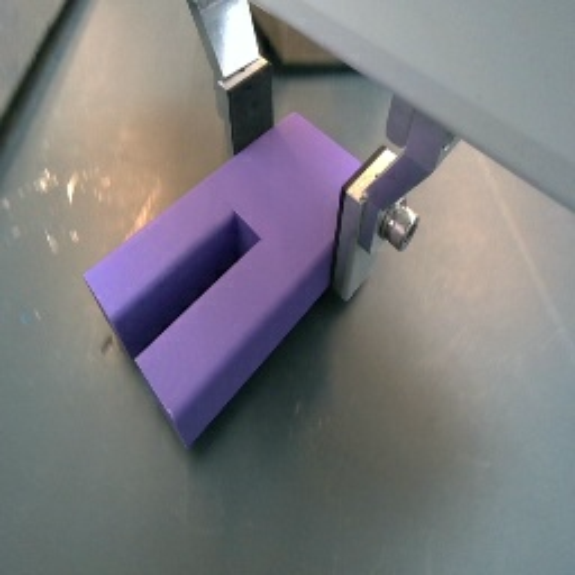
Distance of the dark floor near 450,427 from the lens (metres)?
0.118 meters.
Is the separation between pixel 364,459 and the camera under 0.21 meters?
Yep.
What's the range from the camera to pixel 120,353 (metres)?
0.128 meters.
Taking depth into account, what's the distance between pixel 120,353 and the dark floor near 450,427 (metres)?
0.118 meters.
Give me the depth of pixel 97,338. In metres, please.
0.131 meters.
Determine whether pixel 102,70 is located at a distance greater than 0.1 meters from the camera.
Yep.
